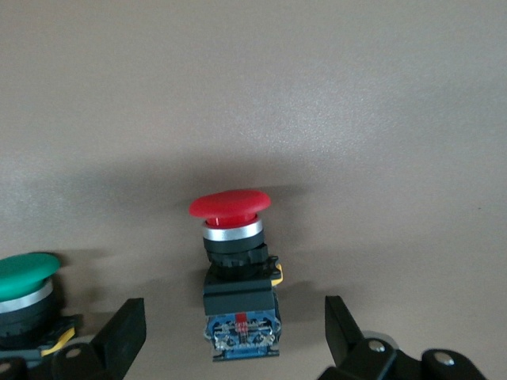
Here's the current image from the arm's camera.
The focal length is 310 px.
the green button at pixel (24, 272) depth estimate: 15.3 cm.
est. length of the red button at pixel (231, 209): 3.7 cm.
3D distance between the green button at pixel (24, 272) and the red button at pixel (231, 209): 11.0 cm.
